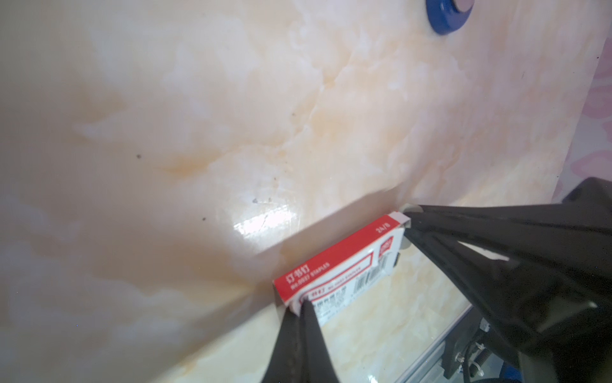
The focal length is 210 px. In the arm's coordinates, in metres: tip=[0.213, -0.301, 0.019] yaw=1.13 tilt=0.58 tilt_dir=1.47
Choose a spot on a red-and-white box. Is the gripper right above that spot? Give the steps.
Red-and-white box: pixel (334, 277)
Going straight down, the gripper lands at: (282, 295)
Error right in the picture ≈ 0.018 m
Error up in the picture ≈ 0.014 m
Picture right, in the arm's axes = (cos(yaw), sin(yaw)) = (cos(1.13), sin(1.13)) = (0.427, 0.904)
Picture up, in the arm's axes = (-sin(yaw), cos(yaw)) = (-0.904, 0.427)
Move = error right × picture right + error up × picture up = 0.018 × (0.427, 0.904) + 0.014 × (-0.904, 0.427) = (-0.005, 0.022) m
New position = tip + move = (0.213, -0.301) + (-0.005, 0.022) = (0.208, -0.279) m
Distance to move = √((-0.005)² + 0.022²) = 0.023 m
Lined up (within 0.02 m)? 0.023 ≥ 0.02, so no
